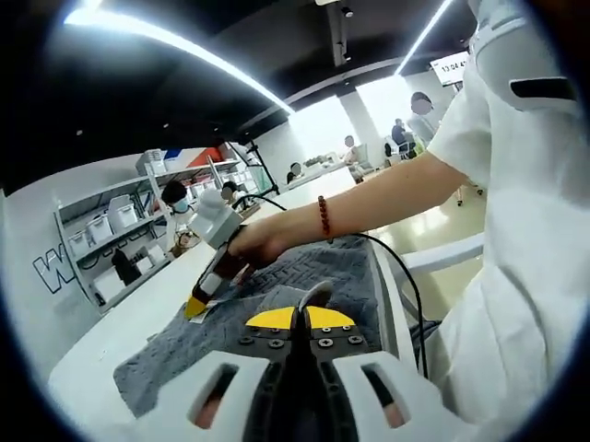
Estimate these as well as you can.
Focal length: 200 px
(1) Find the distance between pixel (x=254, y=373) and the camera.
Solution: I'd say 52 mm.
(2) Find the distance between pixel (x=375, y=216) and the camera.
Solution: I'd say 248 mm.
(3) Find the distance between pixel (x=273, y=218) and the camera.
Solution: I'd say 275 mm.
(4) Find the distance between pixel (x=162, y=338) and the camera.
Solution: I'd say 205 mm.
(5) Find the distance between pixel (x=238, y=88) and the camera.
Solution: I'd say 2946 mm.
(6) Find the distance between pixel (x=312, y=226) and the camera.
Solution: I'd say 263 mm.
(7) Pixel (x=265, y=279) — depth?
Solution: Looks like 292 mm.
